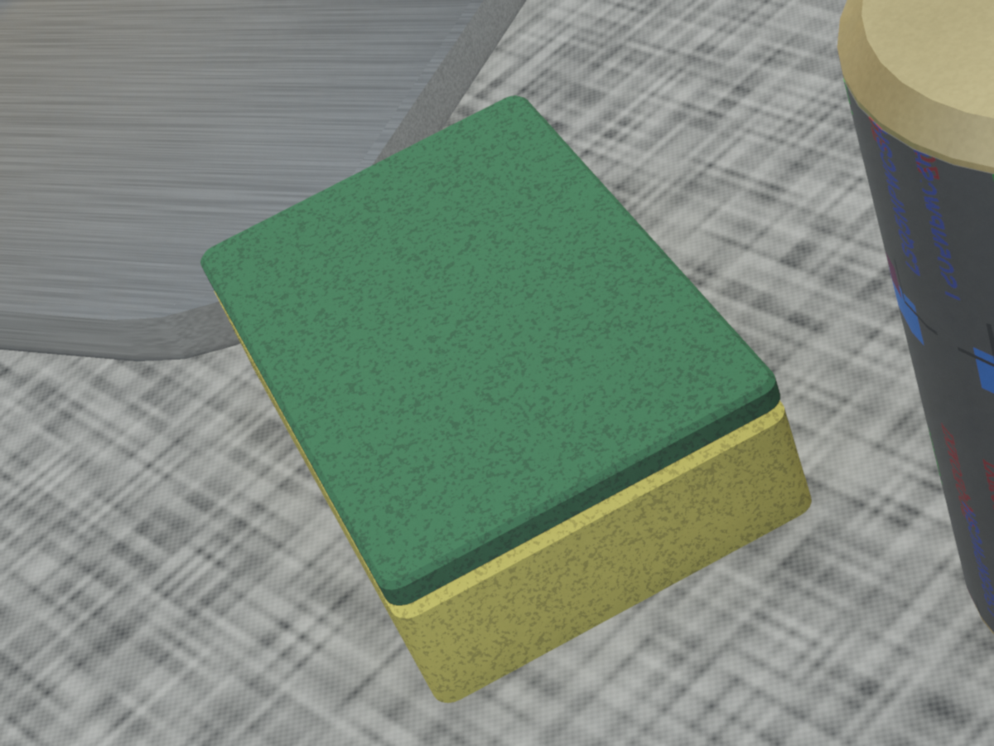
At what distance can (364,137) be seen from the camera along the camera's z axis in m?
0.499

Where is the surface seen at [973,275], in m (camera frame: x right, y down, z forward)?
(0.060, -0.012, 0.277)

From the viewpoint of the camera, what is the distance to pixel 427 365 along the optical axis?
0.385 metres

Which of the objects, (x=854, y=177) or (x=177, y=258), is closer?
(x=854, y=177)

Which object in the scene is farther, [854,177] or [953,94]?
[854,177]

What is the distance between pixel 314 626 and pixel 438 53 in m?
0.160

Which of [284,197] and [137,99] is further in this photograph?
[137,99]

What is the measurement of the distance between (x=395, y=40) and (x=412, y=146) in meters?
0.096

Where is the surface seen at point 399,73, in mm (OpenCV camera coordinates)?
(-23, -70, 515)

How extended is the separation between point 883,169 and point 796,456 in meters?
0.095

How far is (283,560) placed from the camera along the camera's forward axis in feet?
1.337

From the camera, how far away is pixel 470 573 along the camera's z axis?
354 millimetres

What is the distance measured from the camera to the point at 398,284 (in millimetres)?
405

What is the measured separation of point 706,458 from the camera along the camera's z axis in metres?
0.358

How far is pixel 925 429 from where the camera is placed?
0.382m

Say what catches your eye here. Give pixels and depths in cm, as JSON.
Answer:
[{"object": "sponge", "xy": [505, 393], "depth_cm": 37.3}]

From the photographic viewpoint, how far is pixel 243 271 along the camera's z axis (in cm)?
42.3
